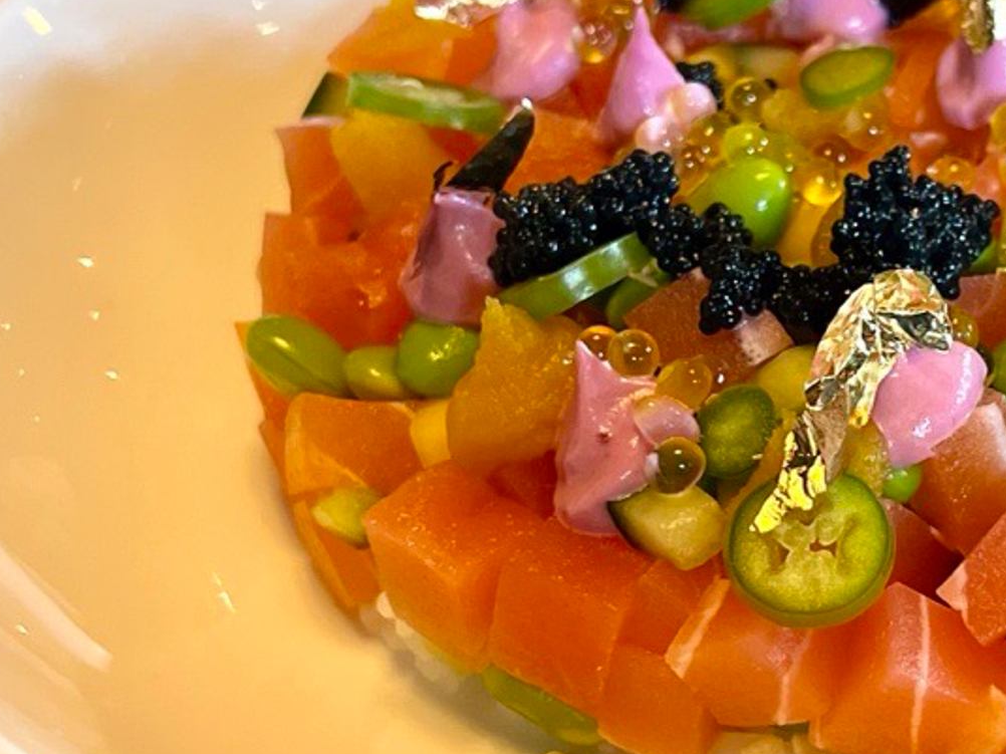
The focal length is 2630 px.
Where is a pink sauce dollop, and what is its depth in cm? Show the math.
Pixel: (609, 442)
Edges: (577, 532), (635, 378)
Apparent size = √((635 - 577)² + (532 - 378)²) = 165 px
Real size ≈ 1.6 cm
Distance = focal length × real size / apparent size = 2630 × 1.6 / 165 = 25.5 cm
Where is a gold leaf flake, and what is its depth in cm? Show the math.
Pixel: (852, 380)
Edges: (758, 530), (920, 272)
Apparent size = √((920 - 758)² + (530 - 272)²) = 305 px
Real size ≈ 2.9 cm
Distance = focal length × real size / apparent size = 2630 × 2.9 / 305 = 25.0 cm
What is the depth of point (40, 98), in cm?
29.1
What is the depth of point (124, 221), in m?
0.29
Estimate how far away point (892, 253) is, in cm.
25.8
